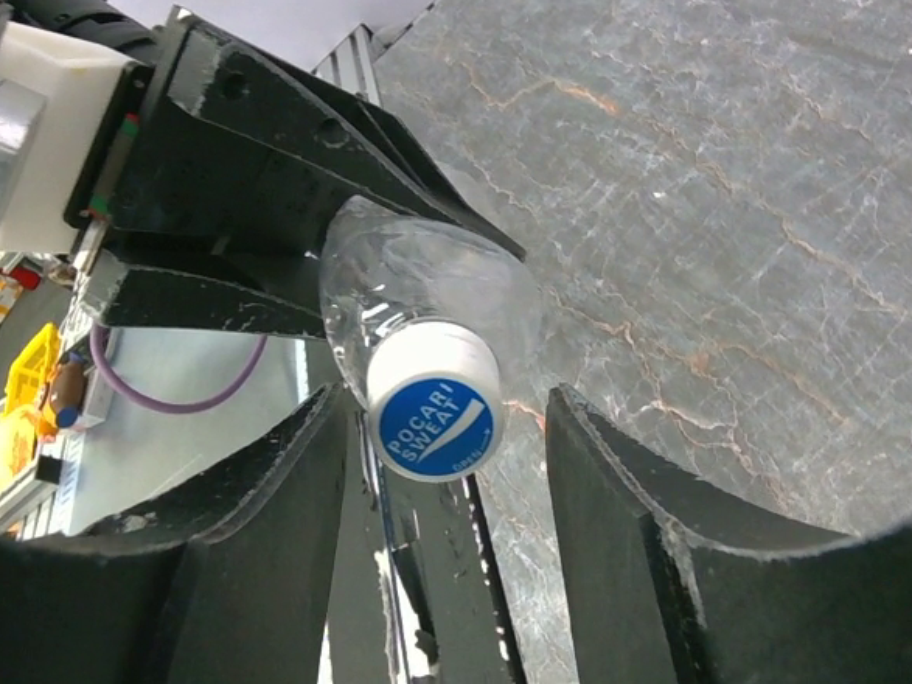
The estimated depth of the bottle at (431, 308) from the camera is 6.5 in.
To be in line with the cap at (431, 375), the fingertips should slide 0.1 in left.
